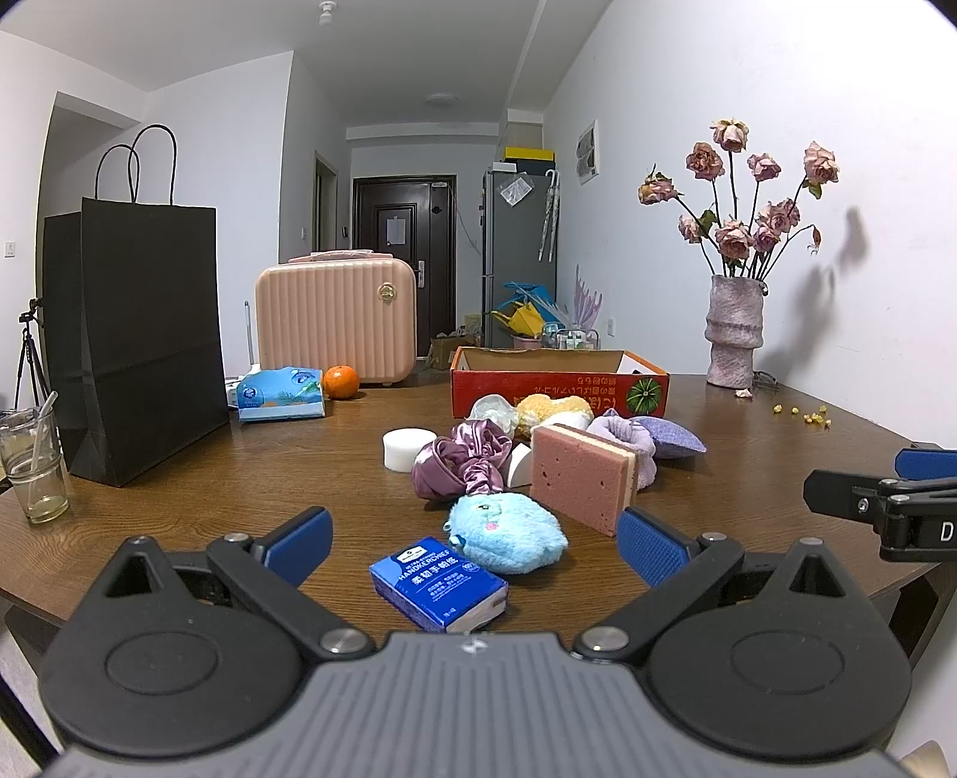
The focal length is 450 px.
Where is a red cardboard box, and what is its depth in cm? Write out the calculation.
Pixel: (622, 382)
Edge pixels: (451, 382), (668, 382)
Span in the image = 668 - 451 = 217 px
True span: about 32.7 cm
Distance from the camera = focal length * true span / span in the image = 450 * 32.7 / 217 = 67.8 cm
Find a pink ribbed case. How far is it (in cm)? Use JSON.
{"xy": [350, 312], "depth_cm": 78.7}
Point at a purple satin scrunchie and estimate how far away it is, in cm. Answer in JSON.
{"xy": [456, 465], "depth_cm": 41.7}
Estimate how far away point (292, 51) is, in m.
2.307
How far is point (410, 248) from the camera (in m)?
4.944
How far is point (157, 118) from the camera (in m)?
2.300
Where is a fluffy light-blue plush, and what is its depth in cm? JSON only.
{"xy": [506, 533], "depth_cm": 29.9}
